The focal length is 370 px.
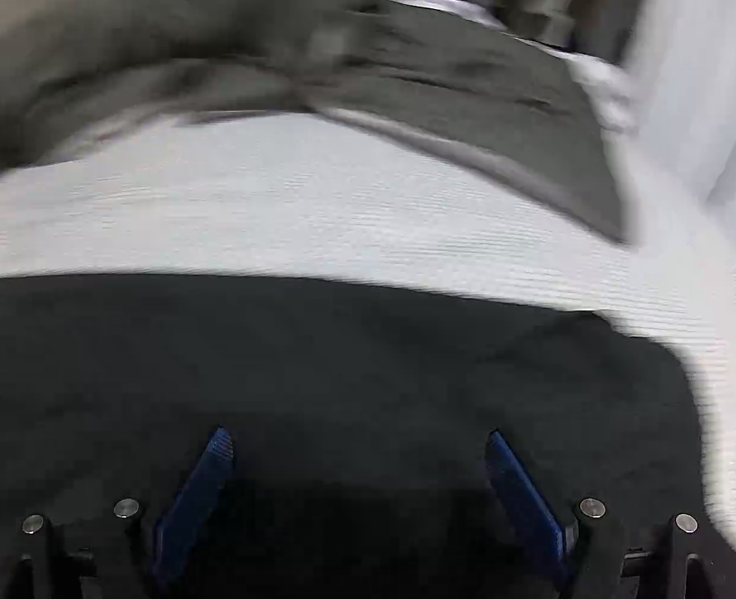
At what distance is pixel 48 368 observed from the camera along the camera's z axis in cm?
16.6

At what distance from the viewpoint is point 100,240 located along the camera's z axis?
0.860 feet

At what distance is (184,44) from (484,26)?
539mm

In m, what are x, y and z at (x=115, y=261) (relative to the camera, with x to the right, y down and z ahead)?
(-0.202, -0.035, 0.246)

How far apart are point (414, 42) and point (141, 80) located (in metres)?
0.439

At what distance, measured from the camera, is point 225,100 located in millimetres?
437

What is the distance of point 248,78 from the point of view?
1.468ft

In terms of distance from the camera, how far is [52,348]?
0.580 ft

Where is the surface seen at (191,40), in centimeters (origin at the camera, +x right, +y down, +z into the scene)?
(-29.1, -45.4, 46.4)

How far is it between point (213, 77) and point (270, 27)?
0.129 metres

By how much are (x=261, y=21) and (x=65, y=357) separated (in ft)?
1.838

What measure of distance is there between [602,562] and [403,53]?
1.971ft

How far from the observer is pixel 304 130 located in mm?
354

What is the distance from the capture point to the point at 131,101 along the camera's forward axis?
433 millimetres

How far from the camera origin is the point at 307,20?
0.456m

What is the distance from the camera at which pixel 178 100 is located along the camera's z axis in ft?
1.424

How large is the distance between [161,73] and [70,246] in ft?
1.254

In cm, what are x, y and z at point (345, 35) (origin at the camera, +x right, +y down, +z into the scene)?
(-3.0, -40.8, 46.2)
